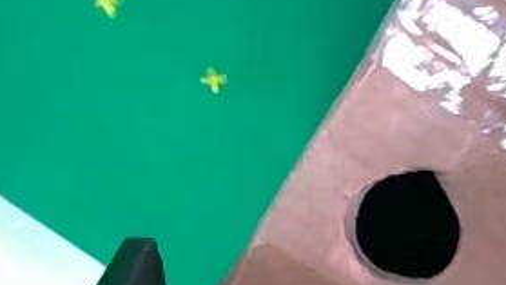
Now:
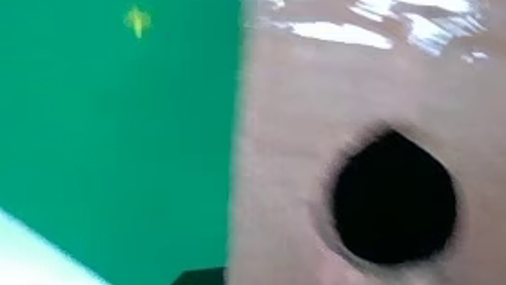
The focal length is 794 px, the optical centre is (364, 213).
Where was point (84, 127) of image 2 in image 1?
[159, 178]
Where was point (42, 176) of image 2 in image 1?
[120, 224]
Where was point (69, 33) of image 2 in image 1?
[148, 92]
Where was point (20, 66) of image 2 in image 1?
[102, 123]
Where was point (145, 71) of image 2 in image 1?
[217, 125]
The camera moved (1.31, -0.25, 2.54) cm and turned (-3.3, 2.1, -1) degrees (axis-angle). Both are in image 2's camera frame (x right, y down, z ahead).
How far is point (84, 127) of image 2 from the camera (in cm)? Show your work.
In image 1: (159, 178)
Lens distortion: small
Without the rotation = (159, 178) rotated by (3.3, -2.1, 1) degrees = (128, 128)
Disparity in x = 128 - 84 = 44 px
Pixels from centre = 128 - 364 = -236 px
Depth = (focal length * move right - pixels from centre * move ahead) / disparity = (794 * 1.31 - (-236) * 2.54) / 44 = (1040.14 - (-599.44)) / 44 = 1639.58 / 44 = 37.3 cm
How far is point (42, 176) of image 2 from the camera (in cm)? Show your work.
In image 1: (120, 224)
Lens distortion: small
Without the rotation = (120, 224) rotated by (3.3, -2.1, 1) degrees = (88, 174)
Disparity in x = 88 - 42 = 46 px
Pixels from centre = 88 - 364 = -276 px
Depth = (focal length * move right - pixels from centre * move ahead) / disparity = (794 * 1.31 - (-276) * 2.54) / 46 = (1040.14 - (-701.04)) / 46 = 1741.18 / 46 = 37.9 cm
